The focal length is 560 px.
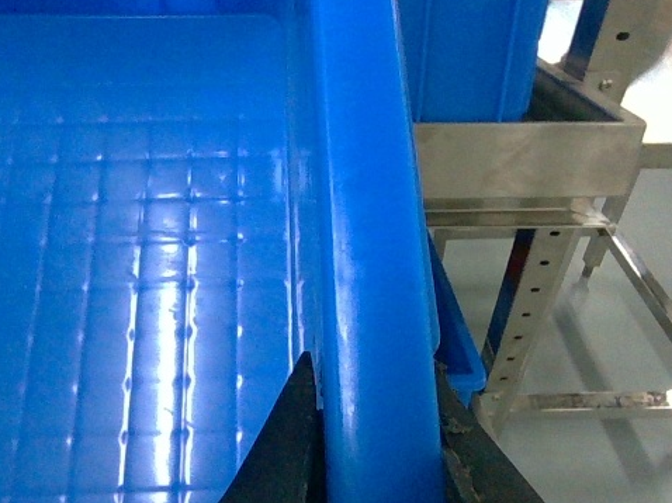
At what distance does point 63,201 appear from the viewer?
25.2 centimetres

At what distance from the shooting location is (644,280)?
1.341m

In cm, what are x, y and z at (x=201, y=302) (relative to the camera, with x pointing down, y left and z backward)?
(2.2, 5.9, -24.3)

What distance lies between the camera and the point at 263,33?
0.937ft

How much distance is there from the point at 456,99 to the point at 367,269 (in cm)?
41.5

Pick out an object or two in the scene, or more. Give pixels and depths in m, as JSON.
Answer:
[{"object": "blue box", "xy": [468, 16], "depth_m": 0.419}]

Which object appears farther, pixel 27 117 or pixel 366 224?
pixel 27 117

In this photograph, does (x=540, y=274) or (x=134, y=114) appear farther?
(x=540, y=274)

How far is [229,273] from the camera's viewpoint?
9.76 inches

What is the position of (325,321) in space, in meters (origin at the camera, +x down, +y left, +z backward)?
(0.010, 0.002, -0.083)

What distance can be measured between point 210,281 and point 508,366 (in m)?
0.746

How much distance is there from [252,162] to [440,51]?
0.237m

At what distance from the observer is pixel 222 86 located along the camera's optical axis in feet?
0.905

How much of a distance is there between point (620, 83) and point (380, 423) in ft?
1.994

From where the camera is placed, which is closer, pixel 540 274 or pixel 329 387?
pixel 329 387

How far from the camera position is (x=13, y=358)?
0.226 metres

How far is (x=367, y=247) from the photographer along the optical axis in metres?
0.085

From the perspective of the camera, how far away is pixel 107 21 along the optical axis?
0.280m
